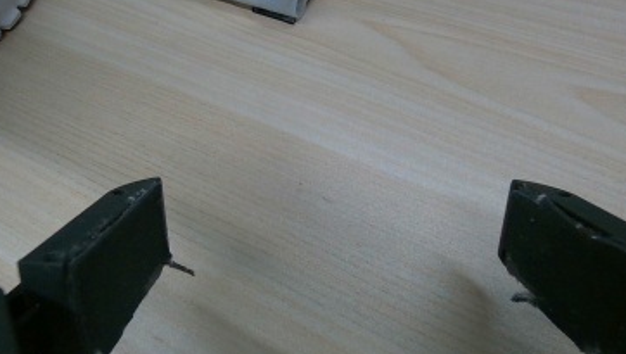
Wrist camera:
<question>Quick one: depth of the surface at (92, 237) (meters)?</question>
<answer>Approximately 0.063 meters.</answer>
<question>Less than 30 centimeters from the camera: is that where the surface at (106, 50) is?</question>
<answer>Yes.</answer>
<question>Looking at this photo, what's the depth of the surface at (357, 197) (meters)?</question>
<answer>Approximately 0.124 meters.</answer>
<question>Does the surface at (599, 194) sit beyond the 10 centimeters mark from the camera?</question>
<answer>Yes.</answer>
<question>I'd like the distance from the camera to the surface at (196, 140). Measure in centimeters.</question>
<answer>Approximately 13.6 centimeters.</answer>
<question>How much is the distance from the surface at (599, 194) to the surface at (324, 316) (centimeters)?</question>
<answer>Approximately 9.8 centimeters.</answer>
